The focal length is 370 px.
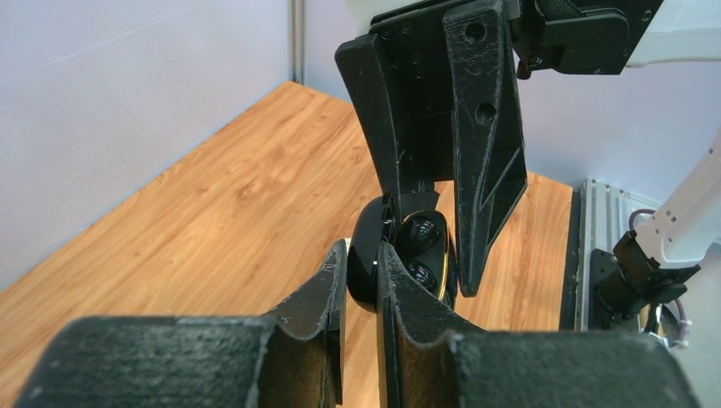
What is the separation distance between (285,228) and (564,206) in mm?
544

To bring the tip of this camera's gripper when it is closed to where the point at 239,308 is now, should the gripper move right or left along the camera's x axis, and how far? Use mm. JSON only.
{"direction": "left", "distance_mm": 174}

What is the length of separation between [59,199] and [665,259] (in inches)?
31.81

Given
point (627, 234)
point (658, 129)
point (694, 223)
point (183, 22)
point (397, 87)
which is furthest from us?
point (658, 129)

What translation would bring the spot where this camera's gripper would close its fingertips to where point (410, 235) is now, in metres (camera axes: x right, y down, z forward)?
(0.020, -0.005, 0.006)

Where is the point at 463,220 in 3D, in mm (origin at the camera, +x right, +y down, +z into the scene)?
(42, 6, 161)

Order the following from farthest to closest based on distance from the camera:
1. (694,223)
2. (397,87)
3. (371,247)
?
(694,223), (397,87), (371,247)

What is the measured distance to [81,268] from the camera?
0.512 meters

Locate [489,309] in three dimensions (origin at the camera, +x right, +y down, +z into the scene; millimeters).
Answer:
(184, 155, 553)

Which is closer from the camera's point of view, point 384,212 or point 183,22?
point 384,212

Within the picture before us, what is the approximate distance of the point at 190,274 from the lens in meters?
0.529

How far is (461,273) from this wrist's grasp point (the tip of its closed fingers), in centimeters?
4.6

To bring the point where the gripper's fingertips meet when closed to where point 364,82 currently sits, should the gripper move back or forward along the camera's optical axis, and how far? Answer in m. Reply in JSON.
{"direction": "forward", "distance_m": 0.023}

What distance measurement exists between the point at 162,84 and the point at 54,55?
16.1 centimetres

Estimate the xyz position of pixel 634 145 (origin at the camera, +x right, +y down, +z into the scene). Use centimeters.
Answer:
(53.0, -12.2, 72.1)

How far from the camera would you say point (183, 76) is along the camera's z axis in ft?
2.028

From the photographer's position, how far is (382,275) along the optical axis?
0.358 ft

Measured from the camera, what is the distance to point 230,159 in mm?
698

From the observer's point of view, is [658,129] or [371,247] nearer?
[371,247]

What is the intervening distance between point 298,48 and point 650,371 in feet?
3.135

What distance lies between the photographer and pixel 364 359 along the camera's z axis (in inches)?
18.89

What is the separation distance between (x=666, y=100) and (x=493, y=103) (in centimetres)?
70.7

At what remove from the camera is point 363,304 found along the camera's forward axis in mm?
138

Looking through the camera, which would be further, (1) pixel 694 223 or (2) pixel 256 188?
(2) pixel 256 188

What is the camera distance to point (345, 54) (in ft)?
0.557

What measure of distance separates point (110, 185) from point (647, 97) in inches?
36.56

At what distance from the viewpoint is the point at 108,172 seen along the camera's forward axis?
556mm
